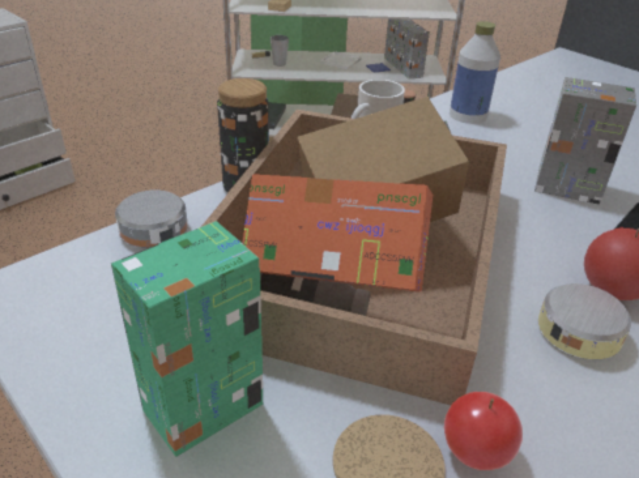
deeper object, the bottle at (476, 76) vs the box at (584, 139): the bottle
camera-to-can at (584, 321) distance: 61.5 cm
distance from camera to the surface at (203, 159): 263.2 cm
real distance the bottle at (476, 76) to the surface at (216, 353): 71.3 cm
